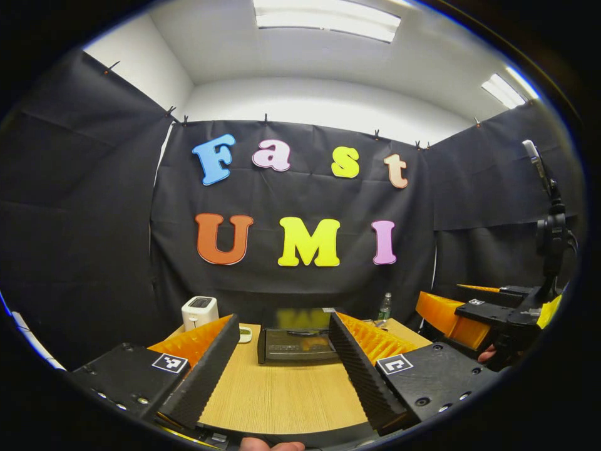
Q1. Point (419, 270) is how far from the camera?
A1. 112.4 centimeters.

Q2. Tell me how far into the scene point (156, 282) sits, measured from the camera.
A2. 83.5 centimeters.

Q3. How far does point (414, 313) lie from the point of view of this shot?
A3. 109.1 centimeters.

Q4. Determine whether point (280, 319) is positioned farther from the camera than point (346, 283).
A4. No.

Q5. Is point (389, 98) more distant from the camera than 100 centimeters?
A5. Yes.

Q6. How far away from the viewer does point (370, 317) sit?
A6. 105.8 centimeters.

